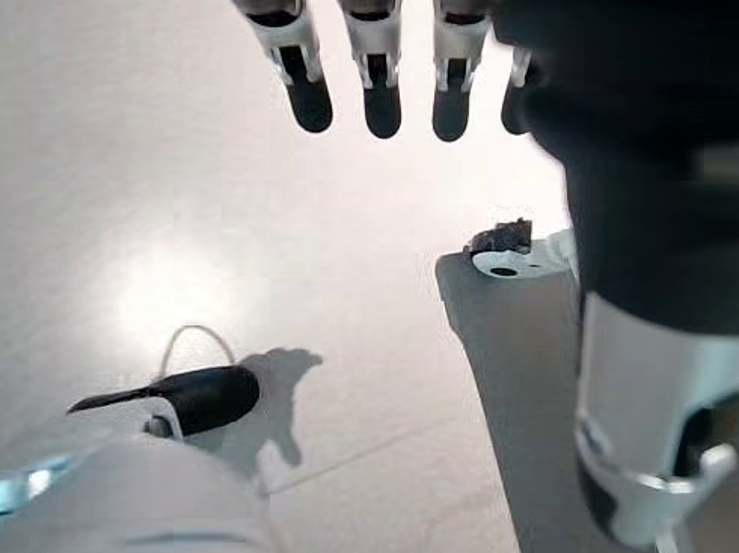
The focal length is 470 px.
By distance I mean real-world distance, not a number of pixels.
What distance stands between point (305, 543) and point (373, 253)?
0.385 m

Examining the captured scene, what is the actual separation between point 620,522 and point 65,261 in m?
0.718

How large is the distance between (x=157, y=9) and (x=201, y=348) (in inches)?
19.27

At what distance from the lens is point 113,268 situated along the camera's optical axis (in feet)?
2.143

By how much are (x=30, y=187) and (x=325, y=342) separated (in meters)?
0.429

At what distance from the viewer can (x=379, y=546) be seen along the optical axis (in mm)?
614

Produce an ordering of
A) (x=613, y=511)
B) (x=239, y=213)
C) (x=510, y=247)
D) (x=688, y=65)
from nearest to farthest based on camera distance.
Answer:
(x=688, y=65)
(x=613, y=511)
(x=510, y=247)
(x=239, y=213)

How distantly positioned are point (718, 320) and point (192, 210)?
26.80 inches

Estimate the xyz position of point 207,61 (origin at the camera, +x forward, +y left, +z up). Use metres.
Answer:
(0.707, 0.227, 0.307)

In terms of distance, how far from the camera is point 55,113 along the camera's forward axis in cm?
68.7

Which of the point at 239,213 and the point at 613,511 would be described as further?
the point at 239,213

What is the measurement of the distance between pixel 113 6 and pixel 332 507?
0.756 meters

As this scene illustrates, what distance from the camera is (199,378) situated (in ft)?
1.892

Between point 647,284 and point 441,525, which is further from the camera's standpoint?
point 441,525

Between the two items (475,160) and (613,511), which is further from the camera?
(475,160)

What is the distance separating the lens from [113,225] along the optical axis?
663mm

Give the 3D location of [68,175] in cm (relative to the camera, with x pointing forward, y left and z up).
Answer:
(67.3, 39.1, 13.3)

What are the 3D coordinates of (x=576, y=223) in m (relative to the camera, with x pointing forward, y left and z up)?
(0.065, -0.030, 0.008)

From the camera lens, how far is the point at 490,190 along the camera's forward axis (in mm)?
698

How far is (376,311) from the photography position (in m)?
0.666

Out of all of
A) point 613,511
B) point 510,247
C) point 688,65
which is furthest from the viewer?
point 510,247

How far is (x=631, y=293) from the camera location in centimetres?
6.0

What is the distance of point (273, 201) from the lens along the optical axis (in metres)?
0.678
